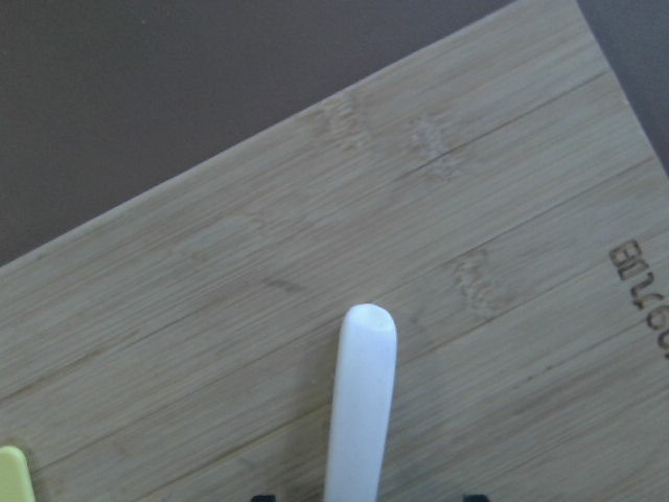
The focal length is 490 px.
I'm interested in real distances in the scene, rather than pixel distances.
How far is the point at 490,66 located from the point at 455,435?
123 millimetres

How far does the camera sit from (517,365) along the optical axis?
0.161 metres

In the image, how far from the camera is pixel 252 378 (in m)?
0.161

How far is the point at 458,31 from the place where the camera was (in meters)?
0.163

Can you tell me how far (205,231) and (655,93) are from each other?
0.169 meters

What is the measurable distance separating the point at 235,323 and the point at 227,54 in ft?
0.315

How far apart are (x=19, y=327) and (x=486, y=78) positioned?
176 millimetres

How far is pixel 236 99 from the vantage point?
0.175 m

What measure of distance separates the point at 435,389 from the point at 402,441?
2.0cm

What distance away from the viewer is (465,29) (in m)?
0.163

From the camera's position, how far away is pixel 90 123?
17.3cm

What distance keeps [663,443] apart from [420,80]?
0.478ft

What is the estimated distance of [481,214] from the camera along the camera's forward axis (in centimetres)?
16.2

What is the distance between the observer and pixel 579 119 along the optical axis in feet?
0.532

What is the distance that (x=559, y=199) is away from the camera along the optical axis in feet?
0.531

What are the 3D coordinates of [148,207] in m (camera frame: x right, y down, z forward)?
(-0.062, -0.015, 0.162)

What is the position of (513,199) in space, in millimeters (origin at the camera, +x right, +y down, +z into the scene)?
(59, -18, 162)

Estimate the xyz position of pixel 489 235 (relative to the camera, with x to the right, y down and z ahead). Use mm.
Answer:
(51, -6, 162)
